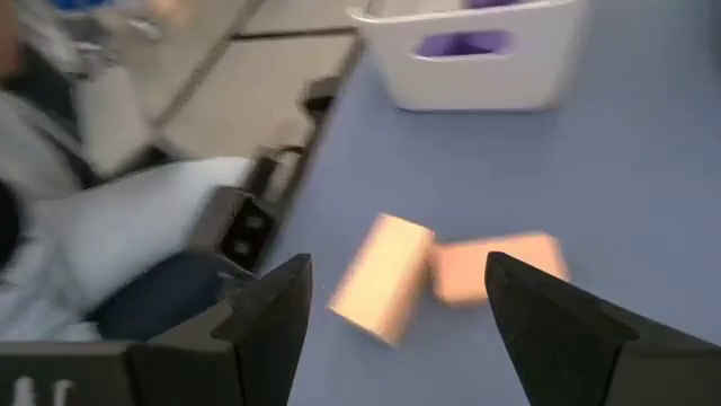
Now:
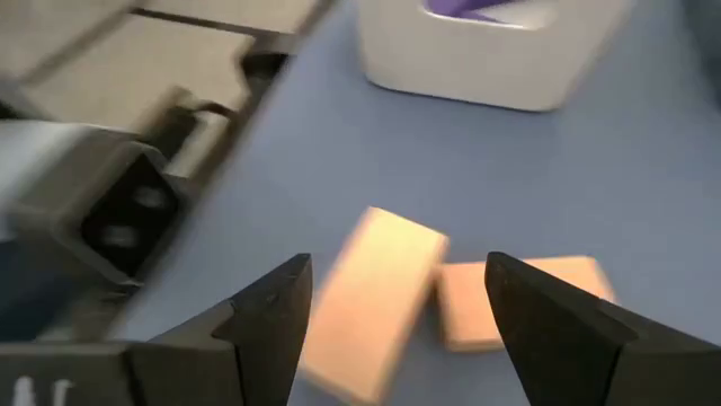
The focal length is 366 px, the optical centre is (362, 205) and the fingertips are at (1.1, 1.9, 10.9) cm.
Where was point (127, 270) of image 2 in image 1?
[247, 267]
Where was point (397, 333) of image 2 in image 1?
[400, 302]
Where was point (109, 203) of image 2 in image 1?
[234, 229]
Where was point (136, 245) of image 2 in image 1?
[250, 252]
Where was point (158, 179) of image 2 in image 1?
[257, 210]
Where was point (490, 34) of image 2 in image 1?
[472, 65]
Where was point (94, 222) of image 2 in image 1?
[227, 241]
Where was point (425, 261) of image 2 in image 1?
[415, 250]
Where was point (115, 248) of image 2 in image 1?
[240, 255]
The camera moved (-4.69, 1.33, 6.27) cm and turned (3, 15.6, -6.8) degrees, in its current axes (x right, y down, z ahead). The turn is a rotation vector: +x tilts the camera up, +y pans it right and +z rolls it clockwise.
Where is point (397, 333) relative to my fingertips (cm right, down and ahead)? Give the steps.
Match in image 1: (400, 302)
Lens distortion: small
Without the rotation = (400, 302) rotated by (-3, -15.6, 6.8) degrees = (286, 322)
Shift in x = 286 − 397 = -111 px
Pixels from centre = 286 − 362 = -76 px
Depth = (focal length × move right − pixels from centre × move ahead) ÷ shift = (366 × (-4.69) − (-76) × 6.27) ÷ (-111) = (-1716.54 − (-476.52)) ÷ (-111) = -1240.02 ÷ (-111) = 11.2 cm
Right of the camera = (x − centre x) × depth ÷ focal length = (397 − 362) × 11.2 ÷ 366 = 1.1 cm
Down from the camera = (y − centre y) × depth ÷ focal length = (333 − 205) × 11.2 ÷ 366 = 3.9 cm
From the fingertips = (right, down, depth) − fingertips = (1.1, 3.9, 11.2) − (1.1, 1.9, 10.9) = (0.0, 2.0, 0.3) cm
If I closed now, would that point be between the fingertips? no
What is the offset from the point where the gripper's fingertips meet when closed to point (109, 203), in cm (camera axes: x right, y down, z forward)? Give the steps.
Match in image 1: (234, 229)
Lens distortion: small
Without the rotation = (234, 229) rotated by (-3, -15.6, 6.8) degrees = (103, 229)
Shift in y = 229 − 203 = 26 px
Pixels from centre = 229 − 205 = 24 px
Depth = (focal length × move down − pixels from centre × move ahead) ÷ shift = (366 × 1.33 − 24 × 6.27) ÷ 26 = (486.78 − 150.48) ÷ 26 = 336.3 ÷ 26 = 12.9 cm
Right of the camera = (x − centre x) × depth ÷ focal length = (109 − 362) × 12.9 ÷ 366 = -8.9 cm
Down from the camera = (y − centre y) × depth ÷ focal length = (203 − 205) × 12.9 ÷ 366 = -0.1 cm
From the fingertips = (right, down, depth) − fingertips = (-8.9, -0.1, 12.9) − (1.1, 1.9, 10.9) = (-10.0, -2.0, 2.0) cm
If I closed now, would that point be between the fingertips? no
